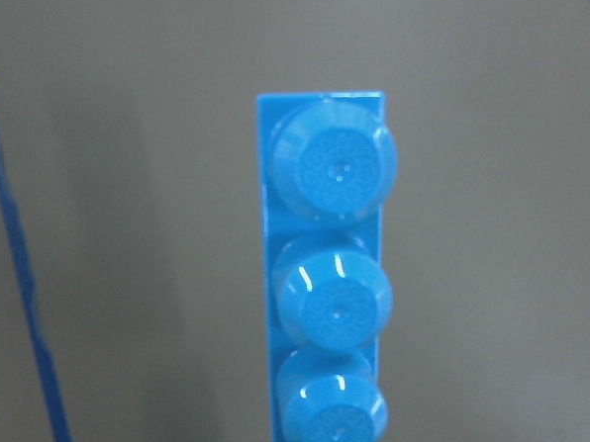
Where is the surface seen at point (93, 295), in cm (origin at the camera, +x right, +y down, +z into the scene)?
(-12.4, 4.6, 28.2)

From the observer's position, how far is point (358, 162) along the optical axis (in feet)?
0.325

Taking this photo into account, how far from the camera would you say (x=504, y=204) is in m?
0.304

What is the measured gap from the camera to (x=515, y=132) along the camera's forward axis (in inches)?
12.04

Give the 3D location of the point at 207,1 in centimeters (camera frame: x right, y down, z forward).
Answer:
(-5.5, -13.9, 29.2)

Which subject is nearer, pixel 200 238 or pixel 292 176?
pixel 292 176

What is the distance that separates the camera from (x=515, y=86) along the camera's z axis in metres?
0.307

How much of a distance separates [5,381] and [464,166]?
1.044 feet

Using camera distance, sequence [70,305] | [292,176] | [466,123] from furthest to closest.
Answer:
[466,123] → [70,305] → [292,176]

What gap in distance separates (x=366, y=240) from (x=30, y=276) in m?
0.243

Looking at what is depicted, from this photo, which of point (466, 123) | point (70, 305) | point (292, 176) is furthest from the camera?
point (466, 123)

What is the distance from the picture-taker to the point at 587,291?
0.308m

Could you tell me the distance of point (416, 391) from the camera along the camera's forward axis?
11.69 inches

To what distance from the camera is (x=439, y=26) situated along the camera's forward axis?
0.304 meters

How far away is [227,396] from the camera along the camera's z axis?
28.7 centimetres

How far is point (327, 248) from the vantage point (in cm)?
11.0

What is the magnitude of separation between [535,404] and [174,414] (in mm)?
233

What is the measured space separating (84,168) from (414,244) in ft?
0.699

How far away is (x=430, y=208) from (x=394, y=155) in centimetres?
20.8

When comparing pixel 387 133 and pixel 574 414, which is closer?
pixel 387 133

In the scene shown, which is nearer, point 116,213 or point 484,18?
point 116,213

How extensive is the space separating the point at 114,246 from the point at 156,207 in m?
0.036

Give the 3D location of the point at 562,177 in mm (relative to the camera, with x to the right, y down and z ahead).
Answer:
(178, -29, 308)
